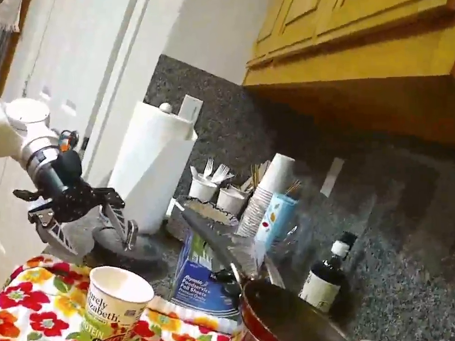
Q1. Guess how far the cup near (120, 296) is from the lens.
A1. Approx. 25.1 inches.

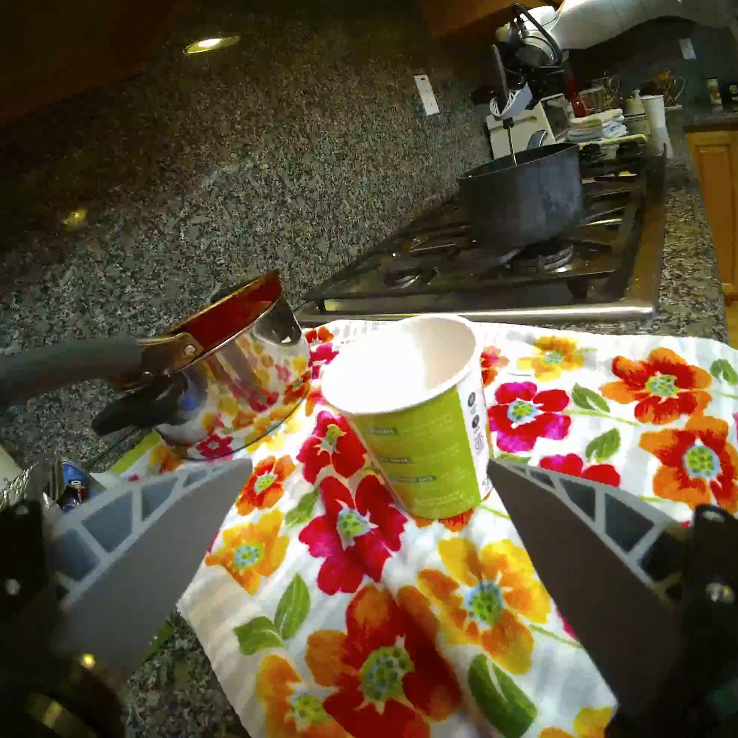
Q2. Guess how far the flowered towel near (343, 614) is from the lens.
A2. Approx. 7.0 inches.

